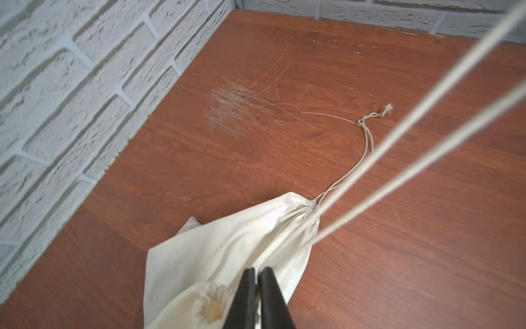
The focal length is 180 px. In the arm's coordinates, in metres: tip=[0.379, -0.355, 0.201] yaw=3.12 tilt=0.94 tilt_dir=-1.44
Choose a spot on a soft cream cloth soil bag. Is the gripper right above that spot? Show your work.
Soft cream cloth soil bag: pixel (242, 250)
Where the gripper would land: (259, 274)
Gap right in the image: about -0.051 m
Gap up in the image: about 0.020 m
Image right, in the arm's axes = (cos(yaw), sin(yaw)) = (cos(3.12), sin(3.12)) = (-1.000, 0.022)
Image up, in the arm's axes = (-sin(yaw), cos(yaw)) = (-0.022, -1.000)
Move = gap right * image right + gap up * image up = -0.051 * (-1.000, 0.022) + 0.020 * (-0.022, -1.000) = (0.051, -0.021) m
Target = tip + move = (0.379, -0.355) + (0.051, -0.021) = (0.430, -0.376) m
Distance to move = sqrt(0.051^2 + (-0.021)^2) = 0.055 m
Lined up (within 0.02 m)? 0.055 >= 0.02, so no
